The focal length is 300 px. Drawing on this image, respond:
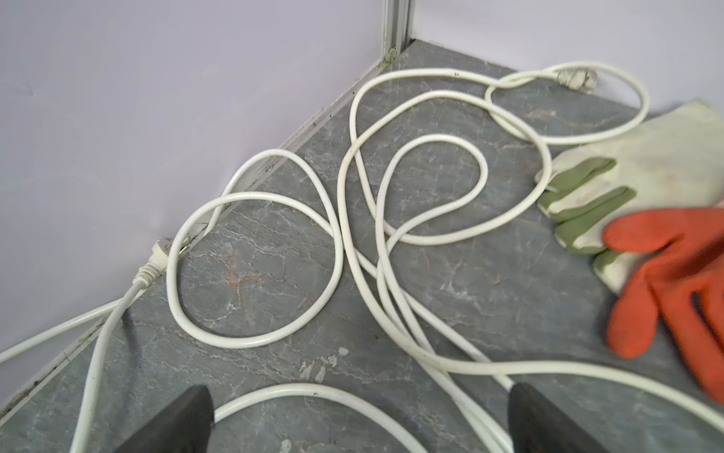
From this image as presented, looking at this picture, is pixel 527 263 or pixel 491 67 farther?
pixel 491 67

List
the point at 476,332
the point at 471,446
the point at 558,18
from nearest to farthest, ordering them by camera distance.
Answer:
the point at 471,446
the point at 476,332
the point at 558,18

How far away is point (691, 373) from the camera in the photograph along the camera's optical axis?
20.8cm

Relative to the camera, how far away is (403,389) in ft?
0.67

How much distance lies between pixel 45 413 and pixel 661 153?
1.829 ft

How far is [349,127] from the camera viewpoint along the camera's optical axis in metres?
0.34

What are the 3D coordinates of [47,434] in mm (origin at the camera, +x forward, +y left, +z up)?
(189, 209, -129)

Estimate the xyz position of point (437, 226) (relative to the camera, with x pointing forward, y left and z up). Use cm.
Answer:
(27.6, -6.9, 0.0)

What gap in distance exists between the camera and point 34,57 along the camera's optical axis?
0.18m

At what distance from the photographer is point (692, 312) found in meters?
0.21

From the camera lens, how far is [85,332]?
0.815ft

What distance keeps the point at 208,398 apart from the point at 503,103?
40.5 centimetres

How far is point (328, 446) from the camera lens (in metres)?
0.19

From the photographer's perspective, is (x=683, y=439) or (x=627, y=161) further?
(x=627, y=161)

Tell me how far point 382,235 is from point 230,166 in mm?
191

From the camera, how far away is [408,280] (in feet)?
0.81

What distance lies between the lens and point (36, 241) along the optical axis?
0.692 ft

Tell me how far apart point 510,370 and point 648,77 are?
14.93 inches

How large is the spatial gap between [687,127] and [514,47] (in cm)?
21.0

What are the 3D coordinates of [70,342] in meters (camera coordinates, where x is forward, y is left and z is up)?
(0.247, 0.251, -0.094)

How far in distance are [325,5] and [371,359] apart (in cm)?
36.2

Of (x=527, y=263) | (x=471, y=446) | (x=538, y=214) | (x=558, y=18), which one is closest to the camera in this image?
(x=471, y=446)

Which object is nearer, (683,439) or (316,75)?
(683,439)
